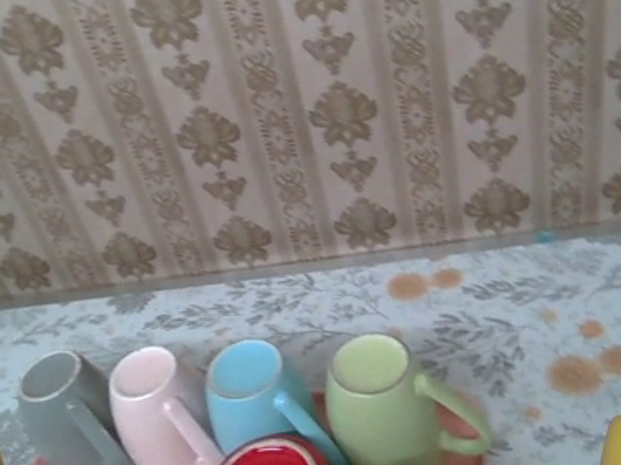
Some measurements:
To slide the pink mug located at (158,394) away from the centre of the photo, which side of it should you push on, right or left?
right
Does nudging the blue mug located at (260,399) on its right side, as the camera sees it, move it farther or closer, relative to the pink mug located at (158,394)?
closer
